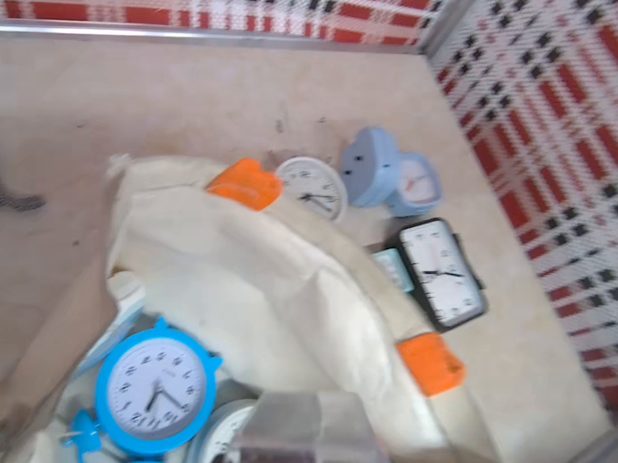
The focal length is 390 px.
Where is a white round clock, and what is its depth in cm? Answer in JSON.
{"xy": [313, 183], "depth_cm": 51.4}
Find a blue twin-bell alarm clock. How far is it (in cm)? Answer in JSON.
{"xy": [157, 377], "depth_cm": 37.2}
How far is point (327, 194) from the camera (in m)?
0.516
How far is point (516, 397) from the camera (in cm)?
55.4
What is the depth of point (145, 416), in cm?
35.3
